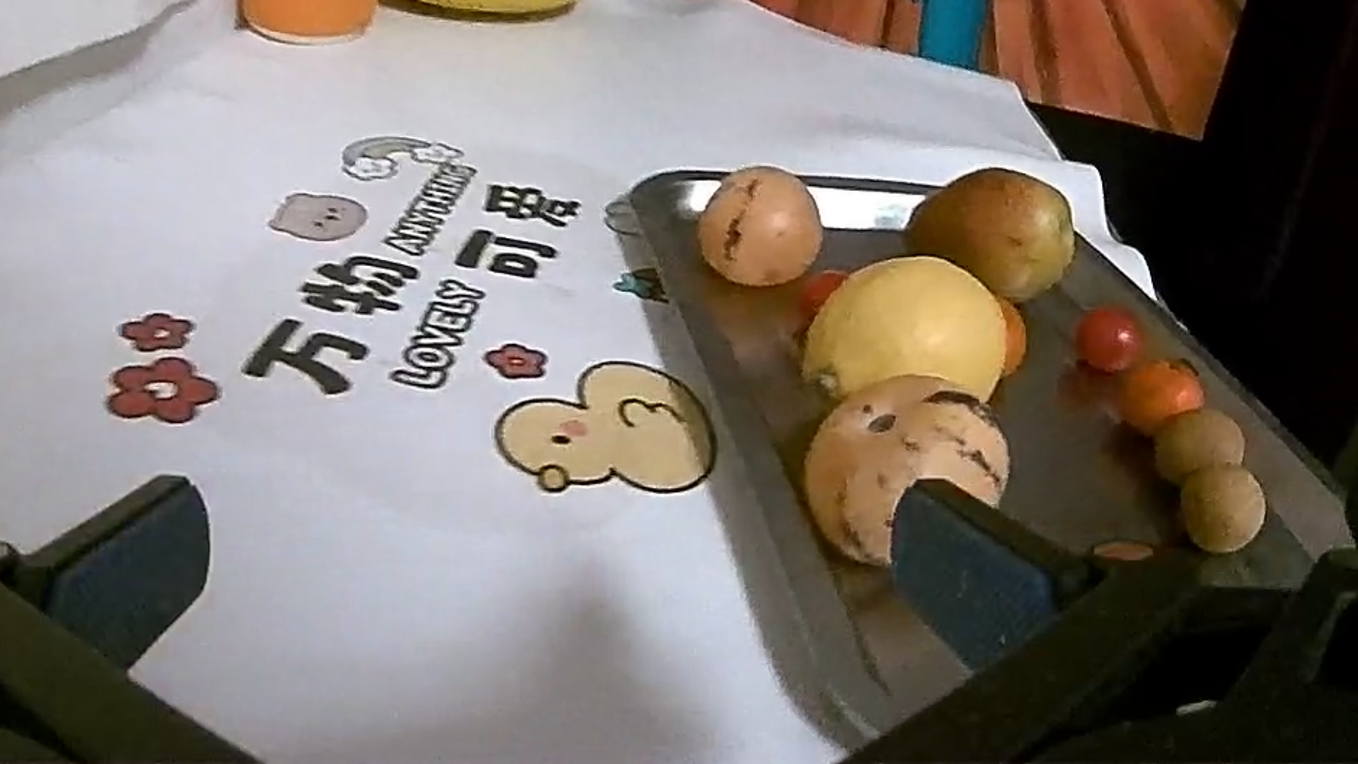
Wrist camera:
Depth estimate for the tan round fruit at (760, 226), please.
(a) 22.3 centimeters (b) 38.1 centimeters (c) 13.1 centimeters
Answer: (b)
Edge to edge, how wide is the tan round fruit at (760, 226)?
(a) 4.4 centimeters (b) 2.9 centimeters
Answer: (a)
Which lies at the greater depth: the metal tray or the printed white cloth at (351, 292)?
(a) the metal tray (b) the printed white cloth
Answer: (b)
